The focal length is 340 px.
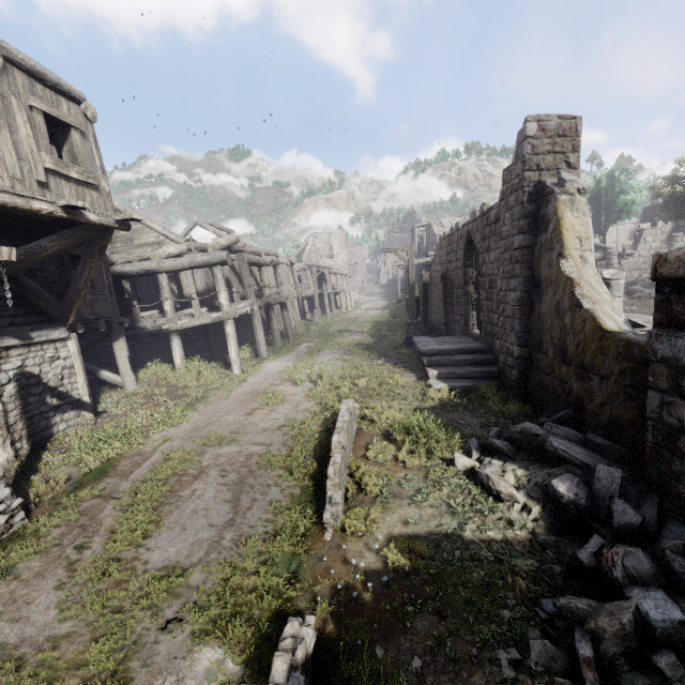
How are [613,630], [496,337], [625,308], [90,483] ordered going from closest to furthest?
1. [613,630]
2. [90,483]
3. [496,337]
4. [625,308]

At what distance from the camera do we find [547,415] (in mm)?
8047

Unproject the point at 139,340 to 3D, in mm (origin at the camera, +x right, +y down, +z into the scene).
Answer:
(-9919, -79, 16750)

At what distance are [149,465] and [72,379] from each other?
4829 mm

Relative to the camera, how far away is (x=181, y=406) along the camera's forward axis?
10.6 metres

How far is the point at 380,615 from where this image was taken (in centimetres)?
402

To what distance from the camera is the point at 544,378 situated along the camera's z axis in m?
8.28

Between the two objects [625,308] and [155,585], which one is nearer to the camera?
[155,585]

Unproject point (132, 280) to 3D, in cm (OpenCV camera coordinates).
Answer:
(-1002, -293, 1631)

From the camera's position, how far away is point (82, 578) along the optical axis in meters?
4.63

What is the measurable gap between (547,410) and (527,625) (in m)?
5.37

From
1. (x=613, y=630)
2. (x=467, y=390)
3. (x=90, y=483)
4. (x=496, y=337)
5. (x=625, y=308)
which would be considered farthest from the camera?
(x=625, y=308)

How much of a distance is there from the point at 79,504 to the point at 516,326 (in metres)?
10.3

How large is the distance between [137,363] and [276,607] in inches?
631

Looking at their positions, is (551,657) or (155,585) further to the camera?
(155,585)

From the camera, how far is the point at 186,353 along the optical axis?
16500 mm

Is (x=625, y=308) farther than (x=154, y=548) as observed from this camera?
Yes

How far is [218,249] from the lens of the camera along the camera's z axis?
45.0 ft

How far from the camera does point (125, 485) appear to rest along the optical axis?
6.53m

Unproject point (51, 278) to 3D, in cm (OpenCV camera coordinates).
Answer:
(-805, -176, 949)

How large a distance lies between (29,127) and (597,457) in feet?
40.4

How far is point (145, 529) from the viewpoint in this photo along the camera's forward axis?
5.36 meters

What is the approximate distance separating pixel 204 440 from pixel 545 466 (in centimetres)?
692
